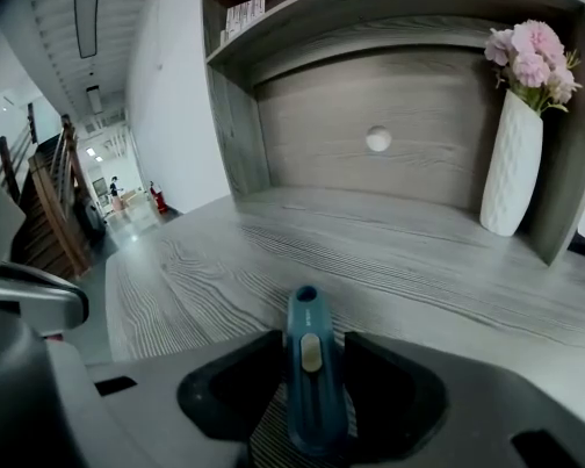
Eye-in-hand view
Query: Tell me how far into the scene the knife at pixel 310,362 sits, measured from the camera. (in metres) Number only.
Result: 0.086
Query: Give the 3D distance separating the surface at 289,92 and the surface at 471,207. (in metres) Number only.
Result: 0.440
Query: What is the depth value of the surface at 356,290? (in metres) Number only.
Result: 0.132
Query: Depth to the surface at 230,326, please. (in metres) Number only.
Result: 0.120
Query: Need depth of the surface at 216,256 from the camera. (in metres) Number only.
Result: 0.214
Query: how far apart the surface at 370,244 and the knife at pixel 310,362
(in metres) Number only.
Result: 0.142
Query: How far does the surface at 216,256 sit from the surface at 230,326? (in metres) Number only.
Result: 0.114
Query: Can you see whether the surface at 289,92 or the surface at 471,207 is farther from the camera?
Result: surface at 289,92
